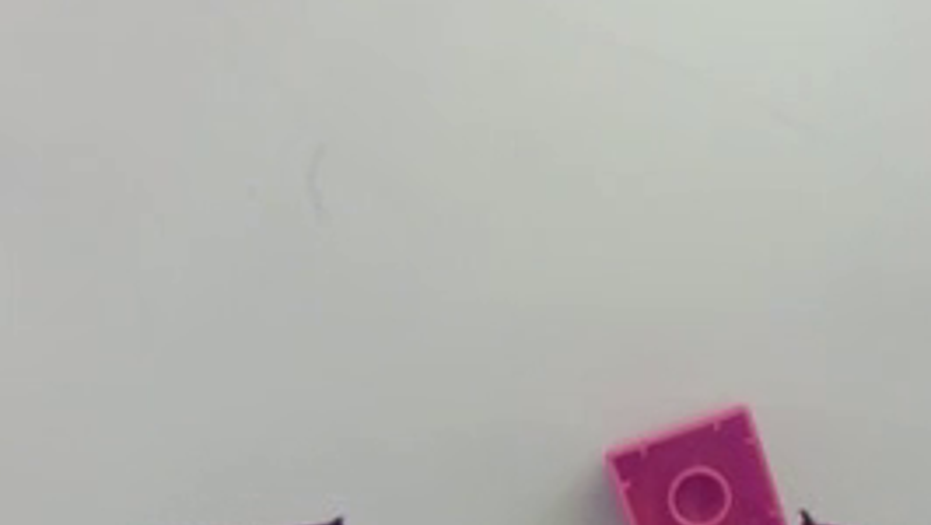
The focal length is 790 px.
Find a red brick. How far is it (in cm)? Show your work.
Location: (694, 498)
Opposite edges: (624, 523), (770, 474)
Apparent span = sqrt((770 - 624)**2 + (523 - 474)**2) = 154 px
Actual span ~ 3.3 cm
Depth = focal length * actual span / apparent span = 790 * 3.3 / 154 = 16.9 cm
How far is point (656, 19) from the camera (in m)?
0.191
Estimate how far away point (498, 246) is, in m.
0.191
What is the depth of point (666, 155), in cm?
18.9
